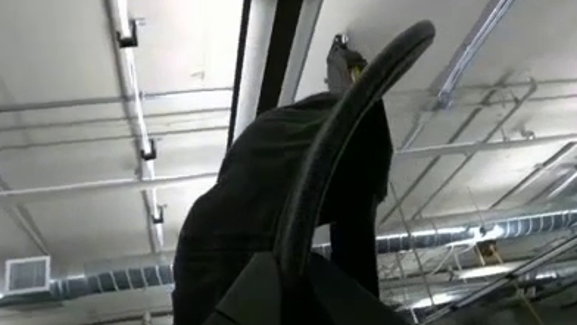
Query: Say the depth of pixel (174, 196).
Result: Roughly 9.2 feet.
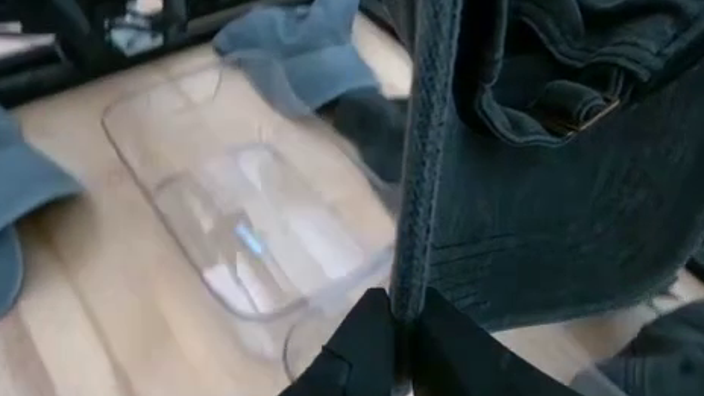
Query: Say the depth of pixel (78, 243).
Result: Roughly 1.5 feet.
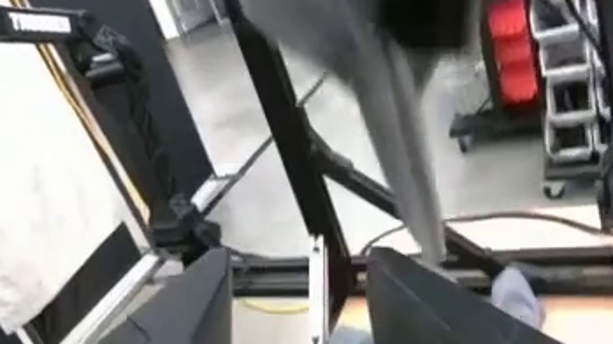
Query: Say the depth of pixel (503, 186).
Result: Roughly 8.2 feet.
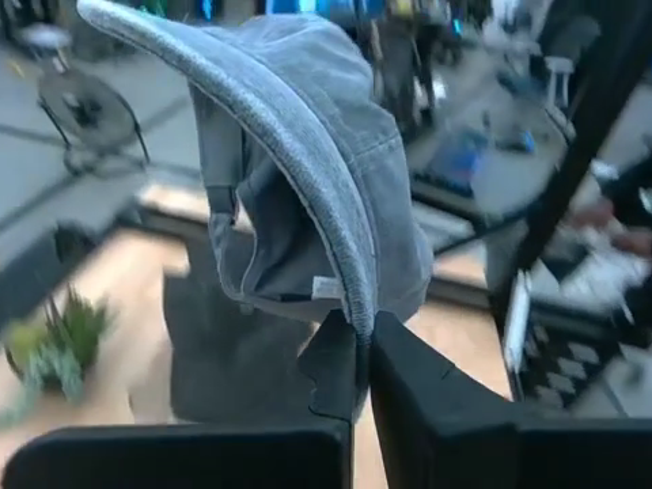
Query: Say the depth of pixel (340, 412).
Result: Roughly 0.2 feet.
